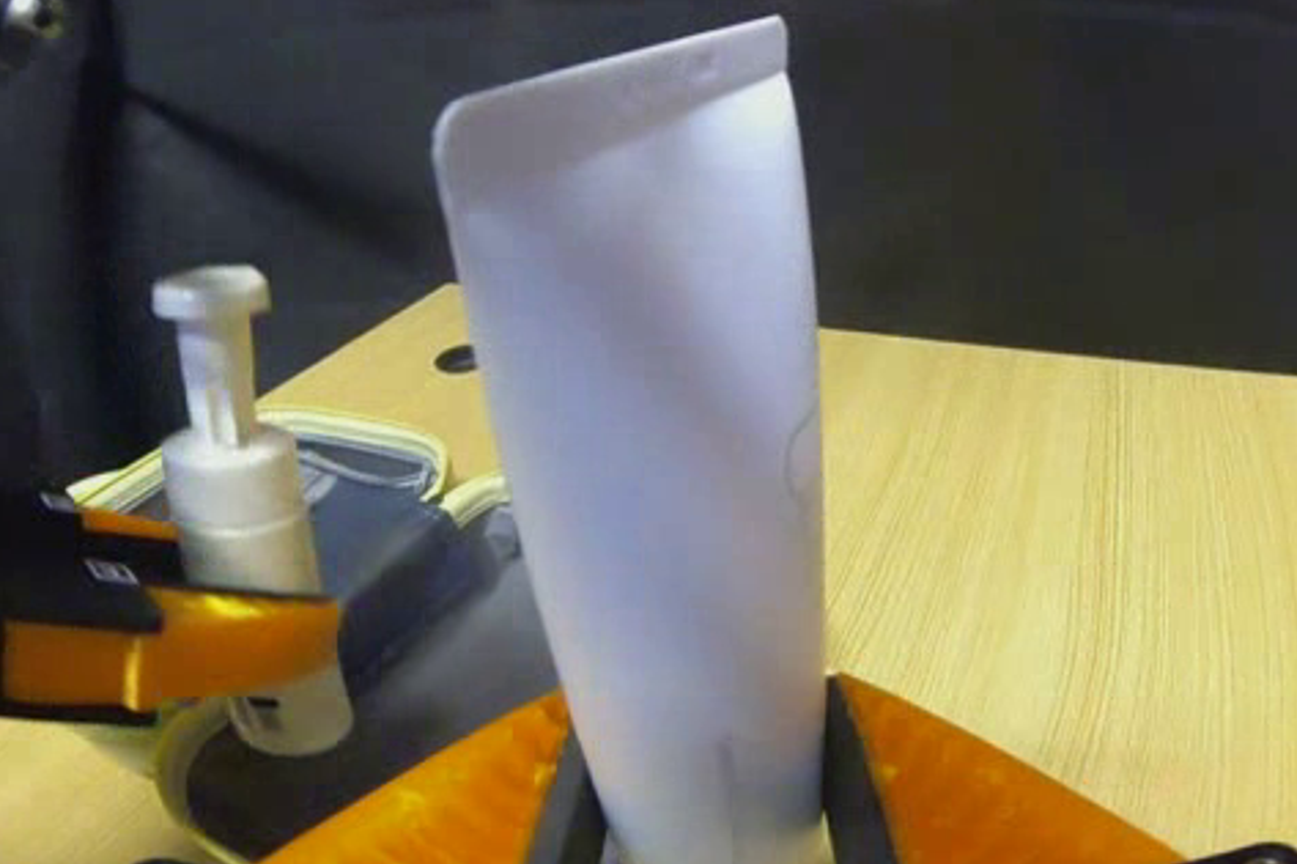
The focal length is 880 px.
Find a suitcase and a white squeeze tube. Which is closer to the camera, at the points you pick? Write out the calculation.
Suitcase: pixel (363, 582), depth ≈ 39.6 cm
White squeeze tube: pixel (656, 442), depth ≈ 8.4 cm
Comparison: 8.4 < 39.6
Answer: white squeeze tube
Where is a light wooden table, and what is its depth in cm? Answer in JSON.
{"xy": [1265, 610], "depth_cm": 37.1}
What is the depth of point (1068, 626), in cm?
39.5
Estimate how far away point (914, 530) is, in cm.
48.7
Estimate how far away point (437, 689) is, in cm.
38.1
